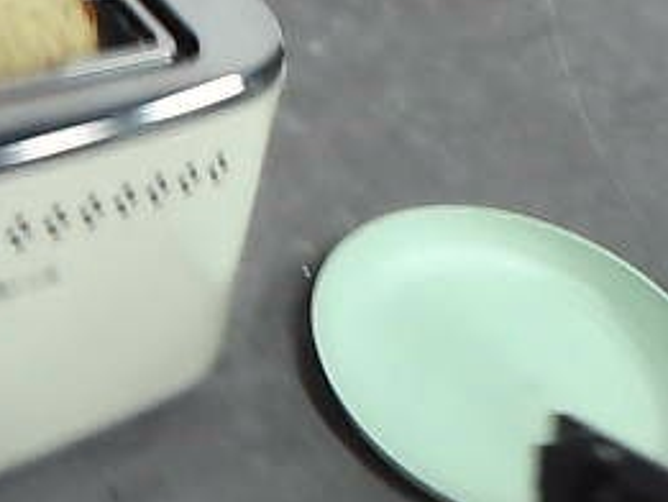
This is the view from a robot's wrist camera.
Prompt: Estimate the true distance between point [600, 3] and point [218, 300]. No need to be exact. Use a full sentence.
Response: A straight line from point [600, 3] to point [218, 300] would be 52cm long.

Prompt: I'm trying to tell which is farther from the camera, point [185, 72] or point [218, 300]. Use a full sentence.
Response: Ranking point [185, 72] and point [218, 300] by depth, the farther comes out as point [218, 300].

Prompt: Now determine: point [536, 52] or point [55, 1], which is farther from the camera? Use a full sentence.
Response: Out of point [536, 52] and point [55, 1], the one further from the camera is point [536, 52].

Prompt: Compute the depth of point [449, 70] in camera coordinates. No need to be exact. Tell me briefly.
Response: The depth at point [449, 70] is 77cm.

